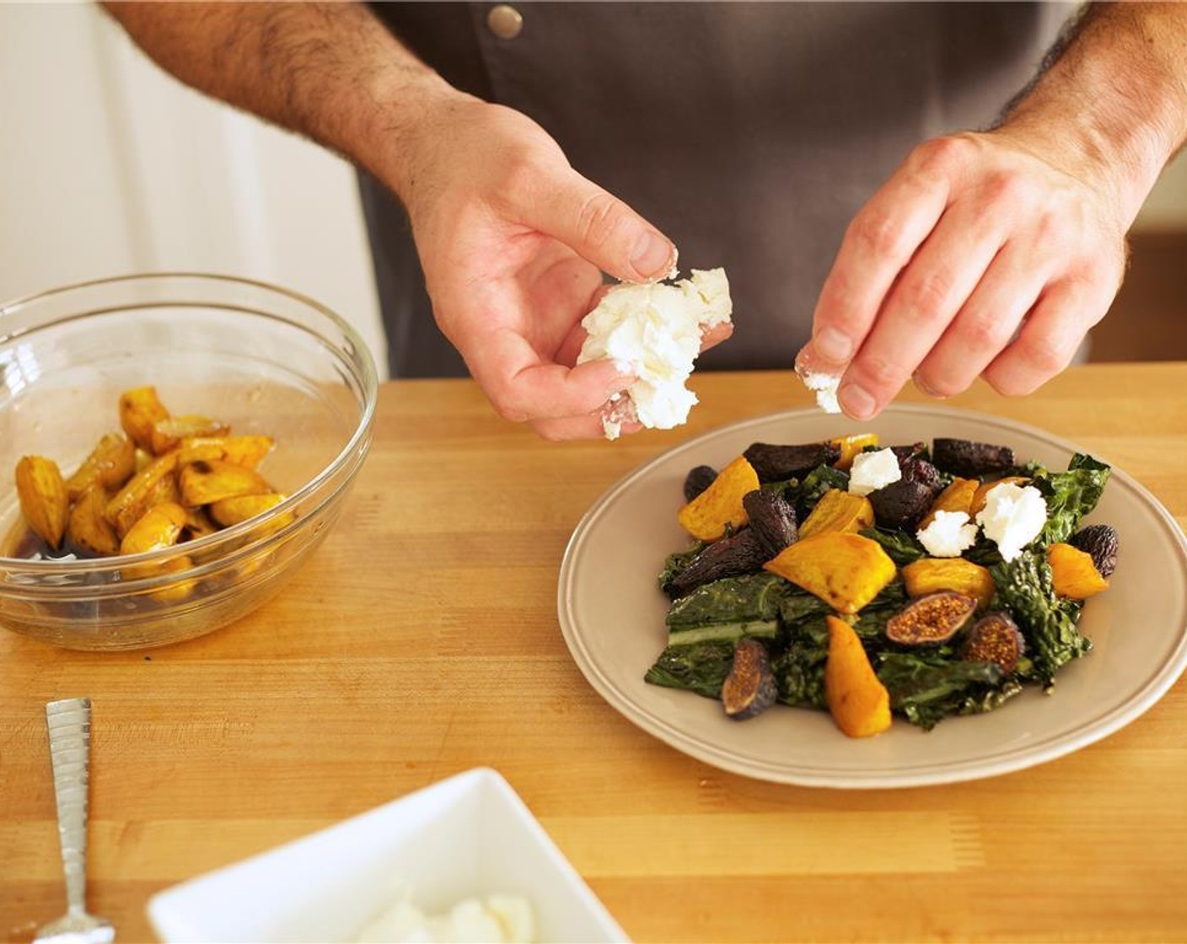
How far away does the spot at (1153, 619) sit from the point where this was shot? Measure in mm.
I'd say 783mm.

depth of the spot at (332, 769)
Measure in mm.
It's 785mm away.

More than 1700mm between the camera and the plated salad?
nope

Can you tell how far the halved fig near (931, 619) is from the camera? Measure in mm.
Roughly 769mm.

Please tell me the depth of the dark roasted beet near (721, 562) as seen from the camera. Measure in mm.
The depth is 823mm.

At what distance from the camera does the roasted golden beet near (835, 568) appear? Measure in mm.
About 781mm from the camera.

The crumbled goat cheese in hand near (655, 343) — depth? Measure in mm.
Maybe 824mm.

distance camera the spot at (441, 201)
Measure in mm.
Close to 863mm.

